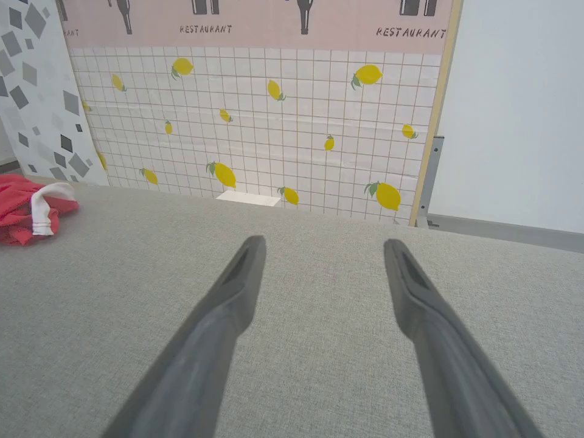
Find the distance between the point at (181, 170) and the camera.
1177 millimetres
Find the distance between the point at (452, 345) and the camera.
62 millimetres
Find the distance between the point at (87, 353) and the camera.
275 millimetres
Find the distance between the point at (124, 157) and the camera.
1240 millimetres
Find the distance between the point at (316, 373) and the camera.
247 millimetres
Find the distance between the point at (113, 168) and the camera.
1291 millimetres
